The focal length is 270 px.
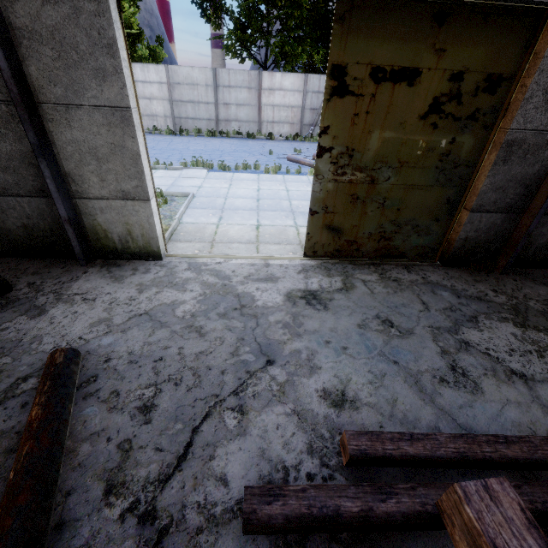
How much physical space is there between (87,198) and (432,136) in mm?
5706

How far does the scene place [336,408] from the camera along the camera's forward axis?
2.99m

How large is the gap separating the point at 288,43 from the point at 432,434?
25.0 m

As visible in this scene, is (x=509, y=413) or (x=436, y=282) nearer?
(x=509, y=413)

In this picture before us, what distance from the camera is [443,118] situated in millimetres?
4270

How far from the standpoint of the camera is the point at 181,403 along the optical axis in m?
2.95

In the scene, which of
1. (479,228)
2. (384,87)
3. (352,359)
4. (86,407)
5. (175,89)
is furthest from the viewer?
(175,89)

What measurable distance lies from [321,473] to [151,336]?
8.55 ft

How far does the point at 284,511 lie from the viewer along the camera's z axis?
2.07 meters

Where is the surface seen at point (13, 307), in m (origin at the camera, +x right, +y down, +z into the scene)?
(-3.82, 0.50, 4.01)

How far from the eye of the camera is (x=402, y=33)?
3.67m

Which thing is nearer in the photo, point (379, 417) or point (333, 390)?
point (379, 417)

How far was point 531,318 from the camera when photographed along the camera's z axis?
439 centimetres

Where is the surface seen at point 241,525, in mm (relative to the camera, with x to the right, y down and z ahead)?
(-253, 1979, 2158)

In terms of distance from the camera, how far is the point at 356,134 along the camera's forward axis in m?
4.35

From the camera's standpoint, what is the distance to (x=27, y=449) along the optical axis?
2.22 m

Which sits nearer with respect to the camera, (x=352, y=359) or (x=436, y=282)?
(x=352, y=359)

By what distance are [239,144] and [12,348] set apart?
51.8 feet

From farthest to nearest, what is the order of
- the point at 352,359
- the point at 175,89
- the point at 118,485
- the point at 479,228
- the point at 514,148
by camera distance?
the point at 175,89, the point at 479,228, the point at 514,148, the point at 352,359, the point at 118,485

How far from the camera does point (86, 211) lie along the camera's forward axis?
4645 millimetres

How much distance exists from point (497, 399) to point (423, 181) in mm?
3482

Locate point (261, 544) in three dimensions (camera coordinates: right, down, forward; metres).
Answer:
(-0.09, 2.05, 2.08)

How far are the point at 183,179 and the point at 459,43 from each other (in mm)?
8576
